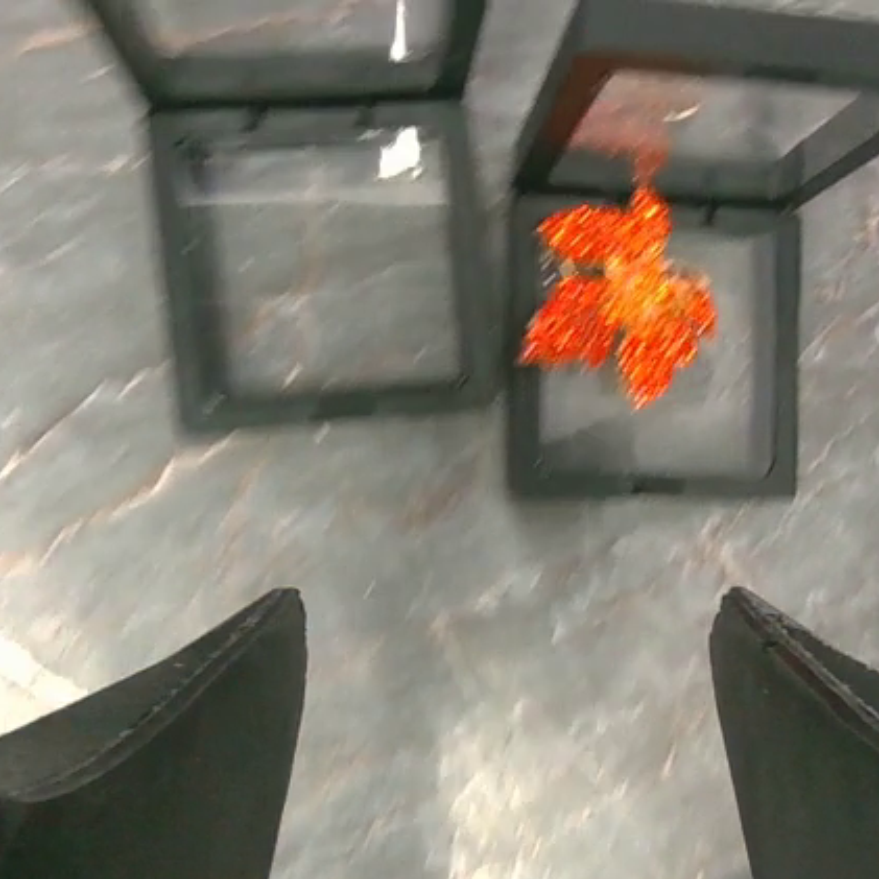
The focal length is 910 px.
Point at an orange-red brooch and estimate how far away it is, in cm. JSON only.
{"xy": [629, 297], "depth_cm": 20.1}
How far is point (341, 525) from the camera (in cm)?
20.7
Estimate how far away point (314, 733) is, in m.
0.208
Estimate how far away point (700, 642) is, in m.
0.223
